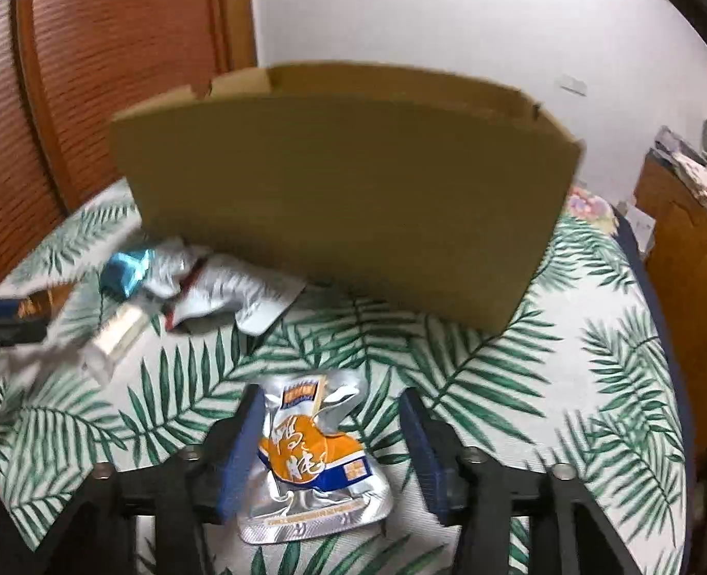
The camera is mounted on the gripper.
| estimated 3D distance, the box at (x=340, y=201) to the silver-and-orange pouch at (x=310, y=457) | 12.1 centimetres. |
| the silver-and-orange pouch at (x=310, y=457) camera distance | 11.7 centimetres. |
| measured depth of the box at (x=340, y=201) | 15.7 centimetres. |
